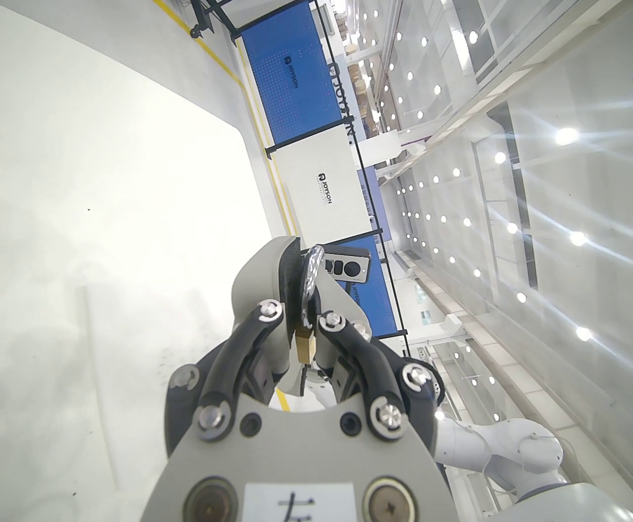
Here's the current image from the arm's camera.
Q: How far is the point at 534,379 from where the picture was taken?
A: about 409 cm
Q: Please report the distance between the lens and the point at 471,480.
A: about 408 cm
Q: Which lies at the greater depth: the point at 376,151 or the point at 219,37?
A: the point at 376,151
Q: Distance, the point at 471,480 to the point at 534,379?
A: about 224 cm
Q: From this vantage point, how far off is the point at 220,106?
A: about 211 cm
